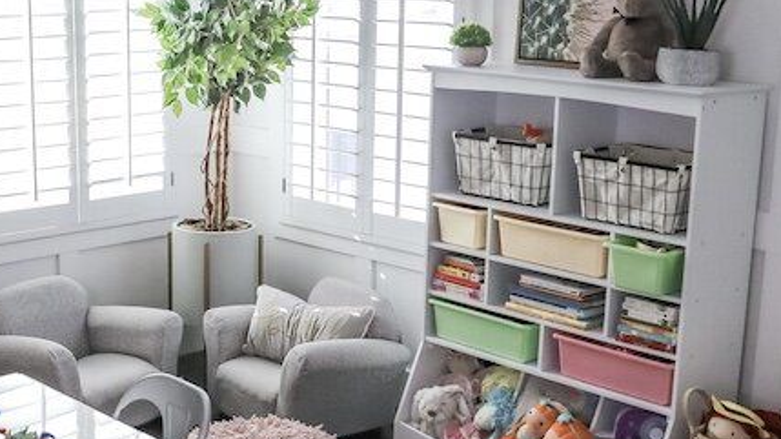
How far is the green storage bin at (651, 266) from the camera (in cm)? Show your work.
Opposite edges: (608, 266), (684, 266)
True size ≈ 25.0 cm
Apparent size = 684 - 608 = 76 px
Focal length ≈ 1310 px
Distance = focal length × true size / apparent size = 1310 × 25.0 / 76 = 430.9 cm
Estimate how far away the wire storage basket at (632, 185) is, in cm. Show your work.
Opposite edges: (577, 189), (690, 189)
True size ≈ 37.8 cm
Apparent size = 690 - 577 = 113 px
Distance = focal length × true size / apparent size = 1310 × 37.8 / 113 = 438.2 cm
